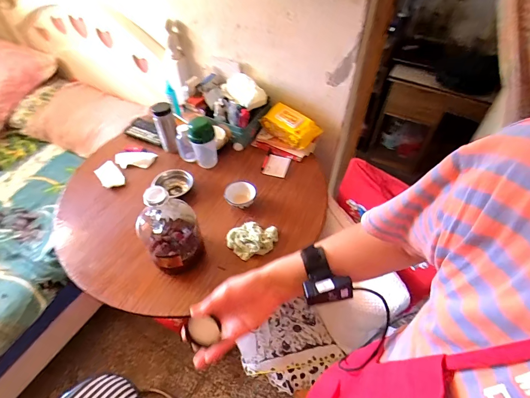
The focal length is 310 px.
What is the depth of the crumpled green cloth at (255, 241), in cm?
91.1
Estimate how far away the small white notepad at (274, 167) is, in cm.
114.5
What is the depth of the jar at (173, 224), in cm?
77.6
